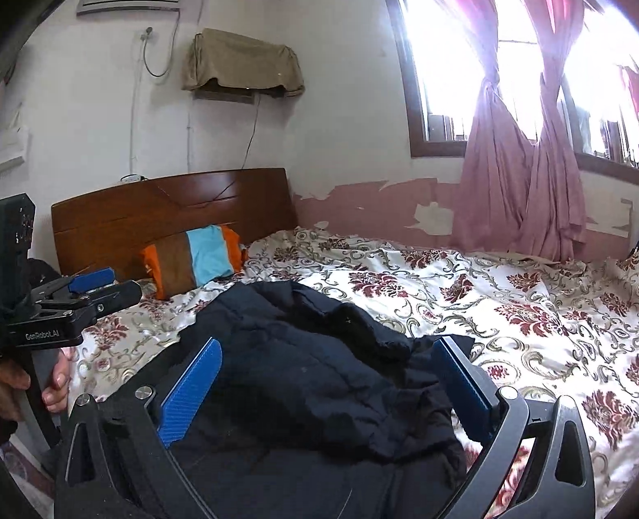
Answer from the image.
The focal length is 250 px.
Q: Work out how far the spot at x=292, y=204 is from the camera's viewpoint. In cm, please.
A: Around 172.9cm.
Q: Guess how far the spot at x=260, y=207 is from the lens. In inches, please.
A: 58.9in from the camera.
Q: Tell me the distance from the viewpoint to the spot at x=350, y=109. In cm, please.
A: The depth is 128.5cm.
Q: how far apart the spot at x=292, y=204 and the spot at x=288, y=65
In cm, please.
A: My estimate is 103.5cm.
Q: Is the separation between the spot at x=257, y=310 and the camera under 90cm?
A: yes
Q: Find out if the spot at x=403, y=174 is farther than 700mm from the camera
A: yes
